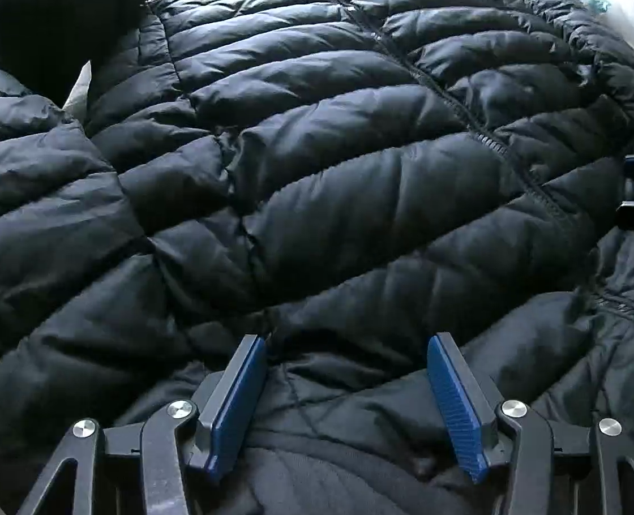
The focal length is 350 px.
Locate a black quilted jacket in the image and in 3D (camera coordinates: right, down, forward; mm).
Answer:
[323,128], at (3, -64, 166)

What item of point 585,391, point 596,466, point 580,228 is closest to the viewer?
point 596,466

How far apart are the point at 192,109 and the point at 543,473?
21.9 centimetres

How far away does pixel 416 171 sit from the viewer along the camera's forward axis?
0.155m

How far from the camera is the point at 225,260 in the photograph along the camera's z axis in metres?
0.140

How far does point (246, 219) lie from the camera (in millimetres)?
149

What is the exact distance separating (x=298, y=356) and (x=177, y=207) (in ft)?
0.277

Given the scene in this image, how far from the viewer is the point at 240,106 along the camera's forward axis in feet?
0.584

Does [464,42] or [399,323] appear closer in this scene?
[399,323]

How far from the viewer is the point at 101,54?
23.8 centimetres

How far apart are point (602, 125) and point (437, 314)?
21.3 cm

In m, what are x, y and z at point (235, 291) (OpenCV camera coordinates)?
(-0.033, 0.014, 0.139)

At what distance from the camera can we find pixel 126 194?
148 mm

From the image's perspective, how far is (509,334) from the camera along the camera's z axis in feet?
0.418

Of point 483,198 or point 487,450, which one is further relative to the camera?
point 483,198

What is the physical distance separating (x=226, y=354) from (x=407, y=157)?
0.122m

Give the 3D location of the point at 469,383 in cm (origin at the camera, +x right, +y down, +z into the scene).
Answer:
(4.1, 3.5, 8.4)

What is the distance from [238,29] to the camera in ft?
0.734
